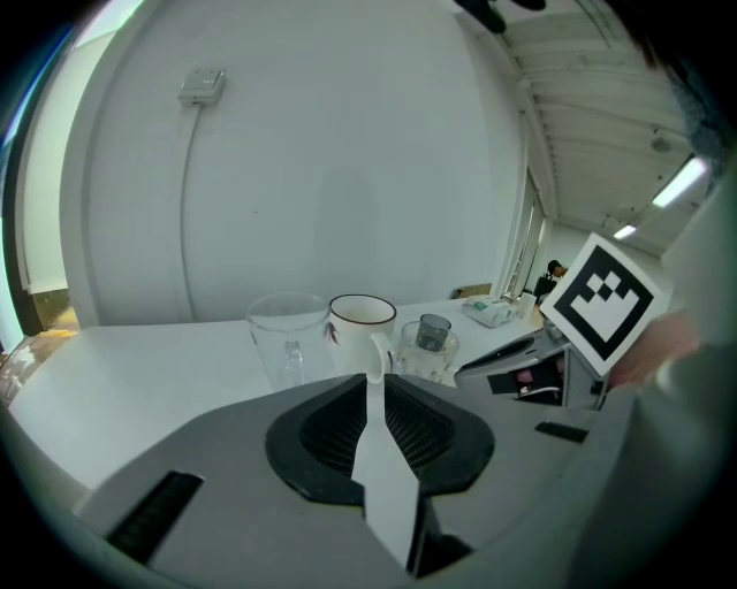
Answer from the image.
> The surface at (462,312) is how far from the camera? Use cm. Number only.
43.7
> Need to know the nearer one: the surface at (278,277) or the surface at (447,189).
surface at (278,277)
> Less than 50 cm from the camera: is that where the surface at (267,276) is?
yes
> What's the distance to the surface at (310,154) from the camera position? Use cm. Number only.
32.9
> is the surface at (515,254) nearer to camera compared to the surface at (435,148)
no
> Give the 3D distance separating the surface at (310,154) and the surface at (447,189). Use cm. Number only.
52.8
